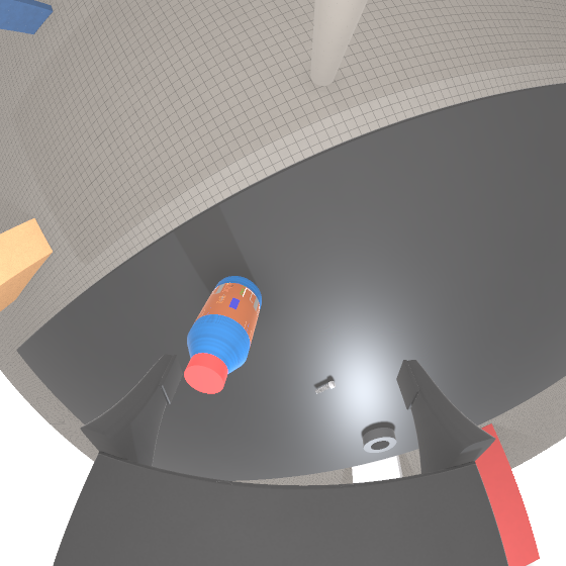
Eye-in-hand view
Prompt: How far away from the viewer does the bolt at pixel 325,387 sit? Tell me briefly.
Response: Roughly 32.8cm.

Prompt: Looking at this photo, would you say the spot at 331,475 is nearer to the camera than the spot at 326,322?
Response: No

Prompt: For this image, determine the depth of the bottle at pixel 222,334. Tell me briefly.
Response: That's 19.6cm.

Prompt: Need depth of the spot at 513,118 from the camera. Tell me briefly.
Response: Roughly 16.5cm from the viewpoint.

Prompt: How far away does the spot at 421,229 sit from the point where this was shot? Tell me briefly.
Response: It's 23.2cm away.

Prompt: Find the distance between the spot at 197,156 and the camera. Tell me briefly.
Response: I'd estimate 98.3cm.

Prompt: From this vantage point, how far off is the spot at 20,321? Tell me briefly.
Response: 160.2cm.

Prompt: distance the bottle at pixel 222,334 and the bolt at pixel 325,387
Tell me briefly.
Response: Roughly 19.0cm in a straight line.

